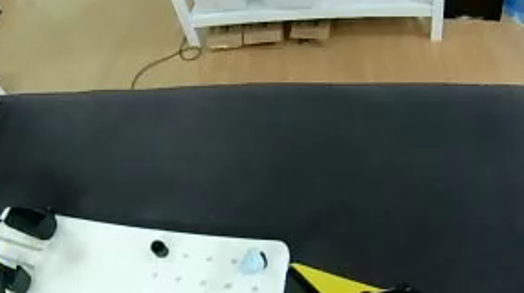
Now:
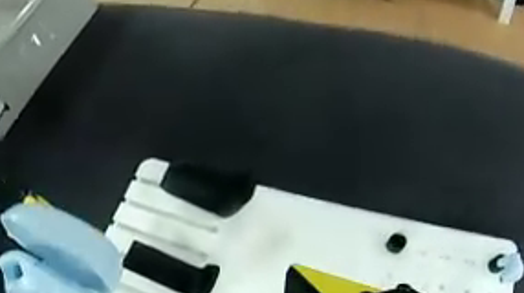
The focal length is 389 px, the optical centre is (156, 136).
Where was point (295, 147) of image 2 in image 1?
[103, 190]
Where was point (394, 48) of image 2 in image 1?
[199, 99]
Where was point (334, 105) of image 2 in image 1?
[137, 154]
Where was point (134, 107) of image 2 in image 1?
[9, 174]
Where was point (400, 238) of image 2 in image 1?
[158, 248]
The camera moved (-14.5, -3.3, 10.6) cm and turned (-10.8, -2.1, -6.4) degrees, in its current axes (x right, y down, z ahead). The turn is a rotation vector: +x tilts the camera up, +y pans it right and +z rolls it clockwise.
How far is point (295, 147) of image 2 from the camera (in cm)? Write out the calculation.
In image 1: (103, 190)
Lens distortion: too large to triangulate
Depth: about 27.9 cm
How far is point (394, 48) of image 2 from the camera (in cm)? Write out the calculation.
In image 1: (199, 99)
Lens distortion: too large to triangulate
Depth: about 29.5 cm
